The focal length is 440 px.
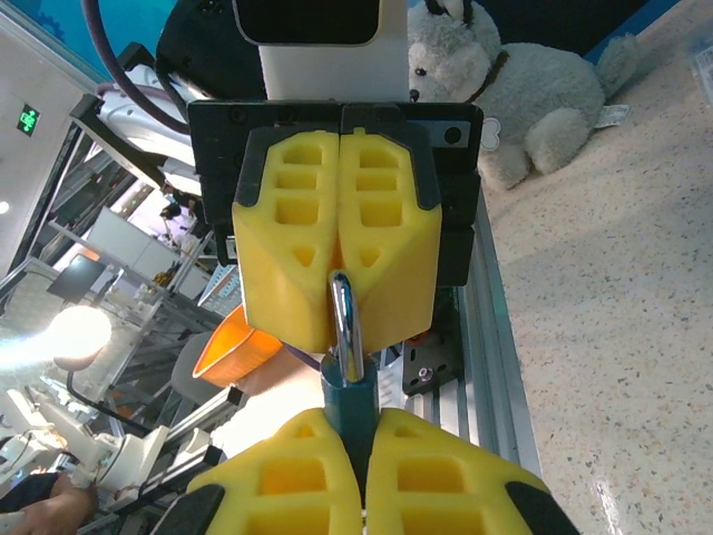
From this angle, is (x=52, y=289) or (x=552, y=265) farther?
(x=52, y=289)

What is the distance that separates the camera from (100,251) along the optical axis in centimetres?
381.7

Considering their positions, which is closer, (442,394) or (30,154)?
(442,394)

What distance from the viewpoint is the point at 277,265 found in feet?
0.299

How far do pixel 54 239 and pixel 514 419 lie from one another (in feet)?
17.217

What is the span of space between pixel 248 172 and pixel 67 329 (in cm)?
112.5

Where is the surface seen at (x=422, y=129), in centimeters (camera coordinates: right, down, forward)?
(1.9, -4.2, 12.8)

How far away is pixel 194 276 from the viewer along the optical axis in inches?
151.29

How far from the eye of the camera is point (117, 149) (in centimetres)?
40.3

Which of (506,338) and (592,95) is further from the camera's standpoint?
(592,95)

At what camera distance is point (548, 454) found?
0.947 feet

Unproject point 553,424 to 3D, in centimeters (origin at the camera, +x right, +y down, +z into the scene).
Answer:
(13.4, 10.5, 29.9)

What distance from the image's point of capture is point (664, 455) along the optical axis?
238mm

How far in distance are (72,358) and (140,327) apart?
90.68 inches

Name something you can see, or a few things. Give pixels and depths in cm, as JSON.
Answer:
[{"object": "small teal metal padlock", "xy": [349, 401], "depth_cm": 8.1}]

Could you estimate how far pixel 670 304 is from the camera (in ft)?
0.932

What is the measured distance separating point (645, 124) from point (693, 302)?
208 mm

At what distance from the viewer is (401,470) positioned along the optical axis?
0.226 ft
